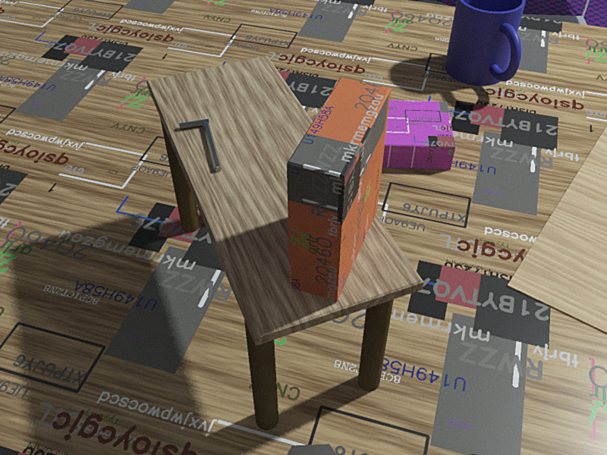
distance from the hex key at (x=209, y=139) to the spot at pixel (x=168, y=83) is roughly 7.7 centimetres
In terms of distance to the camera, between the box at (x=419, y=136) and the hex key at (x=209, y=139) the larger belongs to the box.
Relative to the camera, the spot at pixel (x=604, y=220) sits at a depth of 53.4 centimetres.
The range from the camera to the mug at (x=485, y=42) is 63.9 centimetres.
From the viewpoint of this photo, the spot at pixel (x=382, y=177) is 57.4 centimetres away.
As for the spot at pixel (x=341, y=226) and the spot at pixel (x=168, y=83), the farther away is the spot at pixel (x=168, y=83).
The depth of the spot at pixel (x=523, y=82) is 68.1 centimetres.
